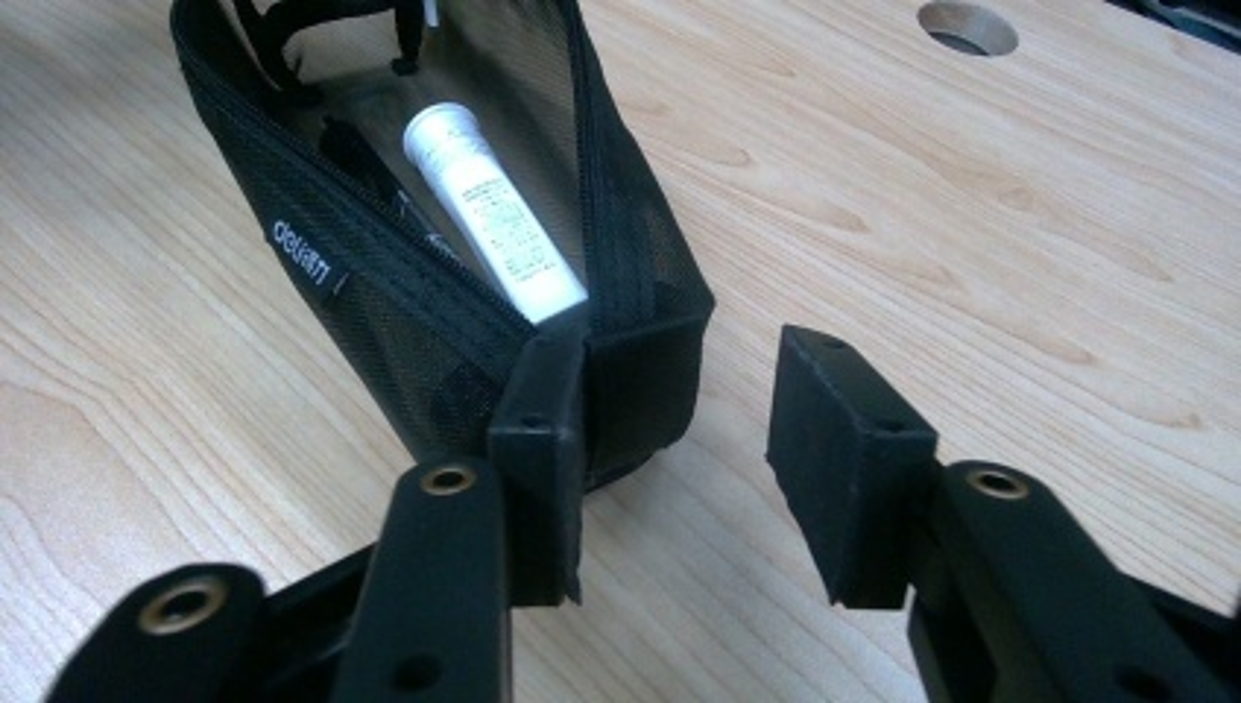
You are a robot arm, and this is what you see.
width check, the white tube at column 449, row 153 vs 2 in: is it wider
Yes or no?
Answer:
No.
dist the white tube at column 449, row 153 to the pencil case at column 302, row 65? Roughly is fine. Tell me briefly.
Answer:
About 4 in, straight-line.
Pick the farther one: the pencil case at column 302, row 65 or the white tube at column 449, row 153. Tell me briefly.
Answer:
The pencil case is the more distant one.
